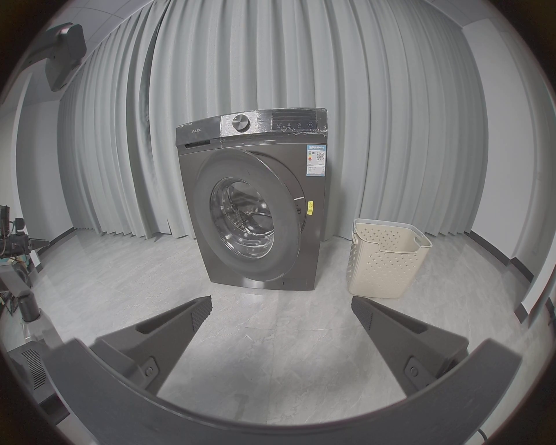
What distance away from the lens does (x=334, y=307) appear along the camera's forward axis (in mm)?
667

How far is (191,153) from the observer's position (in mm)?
521

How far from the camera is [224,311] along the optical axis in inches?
26.13

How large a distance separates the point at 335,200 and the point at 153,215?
1700 millimetres

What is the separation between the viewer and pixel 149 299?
666 mm

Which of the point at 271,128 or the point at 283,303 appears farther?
the point at 283,303

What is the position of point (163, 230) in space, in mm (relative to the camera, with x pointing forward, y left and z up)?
(1319, 1180, -91)

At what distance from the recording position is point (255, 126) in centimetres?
46.1

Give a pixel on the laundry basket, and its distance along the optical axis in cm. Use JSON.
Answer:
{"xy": [382, 267], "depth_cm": 60.0}

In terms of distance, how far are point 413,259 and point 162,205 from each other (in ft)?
6.123

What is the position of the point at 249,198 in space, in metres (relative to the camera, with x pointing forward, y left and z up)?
(0.615, 0.120, 0.096)

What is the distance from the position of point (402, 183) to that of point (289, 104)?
1060 mm

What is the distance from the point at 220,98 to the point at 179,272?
126.6cm

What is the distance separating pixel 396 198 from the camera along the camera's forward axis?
1035 mm

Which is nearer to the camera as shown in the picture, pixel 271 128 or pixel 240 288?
pixel 271 128

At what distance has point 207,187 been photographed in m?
0.534

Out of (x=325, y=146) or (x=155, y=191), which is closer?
(x=325, y=146)

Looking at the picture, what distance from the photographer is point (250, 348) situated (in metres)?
0.498
